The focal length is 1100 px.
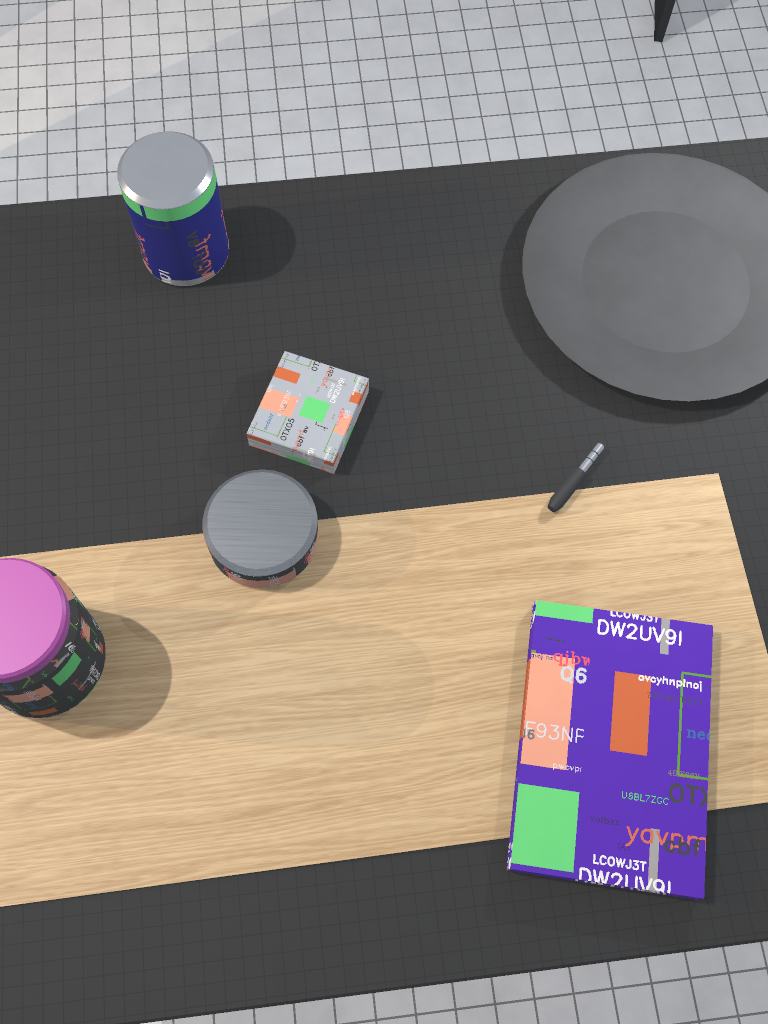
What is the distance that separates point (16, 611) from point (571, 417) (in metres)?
0.450

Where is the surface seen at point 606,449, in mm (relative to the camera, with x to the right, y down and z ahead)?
(177, -50, 877)

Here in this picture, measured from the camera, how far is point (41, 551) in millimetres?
838

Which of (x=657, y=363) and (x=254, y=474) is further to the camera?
(x=657, y=363)

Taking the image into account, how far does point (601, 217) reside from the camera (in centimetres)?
95.5

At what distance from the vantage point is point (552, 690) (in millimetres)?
786

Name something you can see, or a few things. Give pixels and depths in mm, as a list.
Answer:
- box [308,412]: 861 mm
- plate [655,275]: 936 mm

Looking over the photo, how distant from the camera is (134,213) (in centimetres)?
85.2

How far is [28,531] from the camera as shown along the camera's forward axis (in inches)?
33.22

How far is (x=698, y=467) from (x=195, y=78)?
49.84 inches

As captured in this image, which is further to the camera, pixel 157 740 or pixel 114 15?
pixel 114 15

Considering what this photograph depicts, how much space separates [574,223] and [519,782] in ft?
1.572

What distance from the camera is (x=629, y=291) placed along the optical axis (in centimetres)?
93.0

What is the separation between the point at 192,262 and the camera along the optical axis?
89.9cm

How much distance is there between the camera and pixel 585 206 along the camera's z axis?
0.954 m

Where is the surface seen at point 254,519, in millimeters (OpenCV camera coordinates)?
(-95, 6, 810)

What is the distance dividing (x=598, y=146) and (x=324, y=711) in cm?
125.9

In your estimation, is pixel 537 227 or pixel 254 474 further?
pixel 537 227
